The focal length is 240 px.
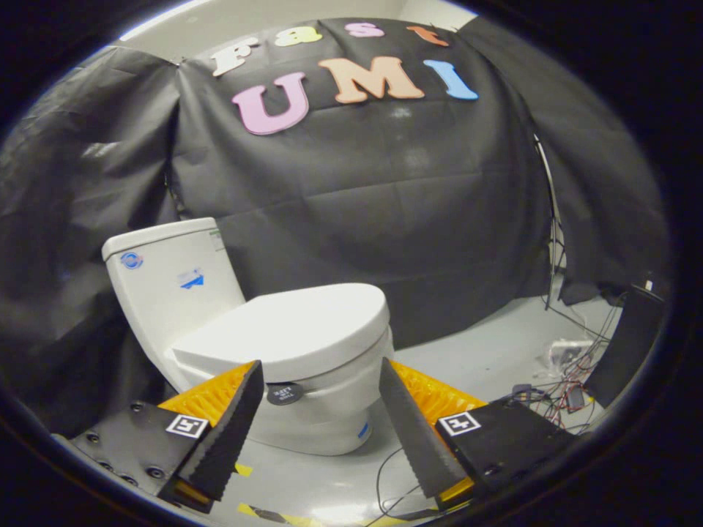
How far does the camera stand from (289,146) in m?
0.660

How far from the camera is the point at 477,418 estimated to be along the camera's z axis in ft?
0.213

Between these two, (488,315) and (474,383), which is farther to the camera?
(488,315)

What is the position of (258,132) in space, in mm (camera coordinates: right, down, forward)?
(-299, -517, 652)

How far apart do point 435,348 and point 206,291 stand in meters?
0.721

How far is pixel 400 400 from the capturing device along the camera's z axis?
0.101 meters

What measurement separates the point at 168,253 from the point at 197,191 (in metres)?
0.438

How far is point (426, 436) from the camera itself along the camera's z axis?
0.211ft

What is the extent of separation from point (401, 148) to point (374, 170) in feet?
0.416

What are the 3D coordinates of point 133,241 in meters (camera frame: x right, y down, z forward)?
(-0.391, -0.052, 0.300)

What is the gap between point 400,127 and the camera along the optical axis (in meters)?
0.642

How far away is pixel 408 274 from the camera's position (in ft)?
2.428

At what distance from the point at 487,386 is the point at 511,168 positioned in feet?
2.649

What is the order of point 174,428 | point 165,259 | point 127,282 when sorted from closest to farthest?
1. point 174,428
2. point 127,282
3. point 165,259

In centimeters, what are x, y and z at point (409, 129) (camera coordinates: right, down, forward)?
(19.9, -49.4, 64.2)

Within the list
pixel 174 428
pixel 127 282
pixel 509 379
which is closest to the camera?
pixel 174 428

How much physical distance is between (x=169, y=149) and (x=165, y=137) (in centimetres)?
6.9

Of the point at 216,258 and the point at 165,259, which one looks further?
the point at 216,258

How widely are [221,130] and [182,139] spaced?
18.4cm

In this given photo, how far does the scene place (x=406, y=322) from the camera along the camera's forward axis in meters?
0.774

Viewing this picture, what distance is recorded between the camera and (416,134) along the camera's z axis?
0.646 metres

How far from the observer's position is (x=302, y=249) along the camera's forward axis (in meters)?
0.722

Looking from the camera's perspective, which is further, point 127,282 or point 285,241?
point 285,241
